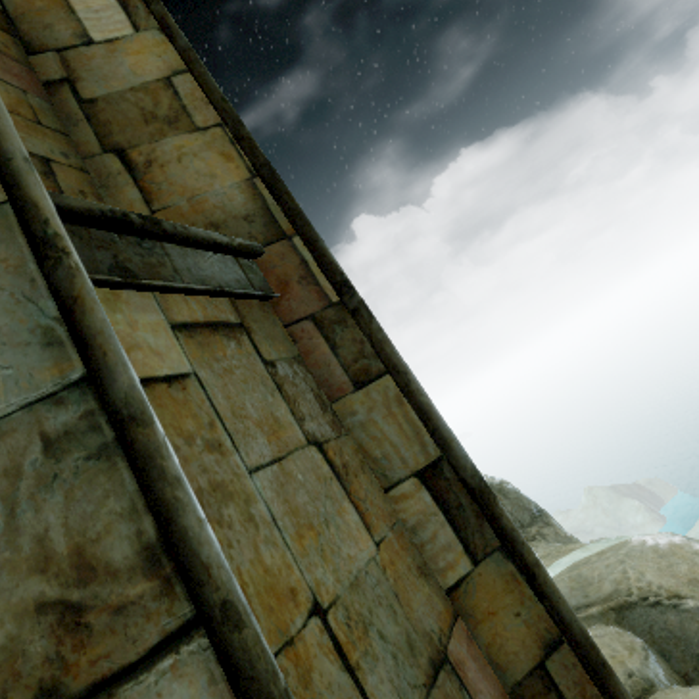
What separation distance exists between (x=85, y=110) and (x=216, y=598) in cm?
276

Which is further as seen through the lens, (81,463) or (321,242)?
(321,242)

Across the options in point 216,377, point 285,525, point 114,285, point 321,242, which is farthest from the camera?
point 321,242

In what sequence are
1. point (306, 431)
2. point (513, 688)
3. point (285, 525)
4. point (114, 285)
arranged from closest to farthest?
point (114, 285) → point (285, 525) → point (306, 431) → point (513, 688)

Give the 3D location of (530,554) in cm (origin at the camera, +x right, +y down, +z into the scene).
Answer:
(73, 82, 290)

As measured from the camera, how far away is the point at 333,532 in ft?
7.45

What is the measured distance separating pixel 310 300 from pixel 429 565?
1.25m

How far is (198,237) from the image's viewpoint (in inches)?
98.3

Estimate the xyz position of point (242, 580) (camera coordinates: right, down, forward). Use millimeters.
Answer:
(-293, 593, 1717)

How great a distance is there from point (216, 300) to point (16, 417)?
128 cm

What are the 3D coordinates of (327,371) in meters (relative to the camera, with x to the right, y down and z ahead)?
(-0.12, 0.09, 2.96)

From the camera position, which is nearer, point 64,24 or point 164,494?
point 164,494

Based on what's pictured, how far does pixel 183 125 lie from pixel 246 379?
169 centimetres

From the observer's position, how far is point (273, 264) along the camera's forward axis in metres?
3.08

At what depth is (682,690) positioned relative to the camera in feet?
20.5

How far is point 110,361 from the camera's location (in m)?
1.36

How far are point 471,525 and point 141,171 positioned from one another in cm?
230

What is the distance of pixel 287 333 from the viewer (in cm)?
296

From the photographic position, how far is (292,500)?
2159 mm

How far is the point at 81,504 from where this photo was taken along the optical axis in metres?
1.28

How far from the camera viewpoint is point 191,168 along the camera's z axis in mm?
3122

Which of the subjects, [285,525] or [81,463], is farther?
[285,525]

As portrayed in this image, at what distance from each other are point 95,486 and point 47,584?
193 millimetres
